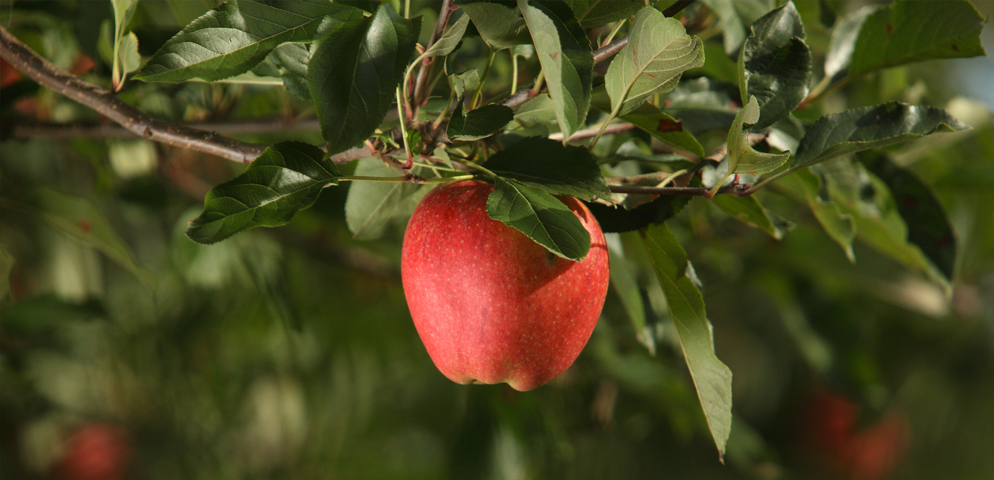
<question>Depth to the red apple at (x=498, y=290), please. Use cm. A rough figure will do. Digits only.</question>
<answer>23</answer>
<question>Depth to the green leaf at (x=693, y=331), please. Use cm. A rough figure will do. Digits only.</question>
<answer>24</answer>
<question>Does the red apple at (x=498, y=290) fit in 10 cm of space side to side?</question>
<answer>yep</answer>
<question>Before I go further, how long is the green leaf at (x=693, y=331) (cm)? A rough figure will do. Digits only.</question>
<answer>9</answer>
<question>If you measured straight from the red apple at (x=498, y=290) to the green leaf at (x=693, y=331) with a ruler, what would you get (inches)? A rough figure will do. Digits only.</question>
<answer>3</answer>
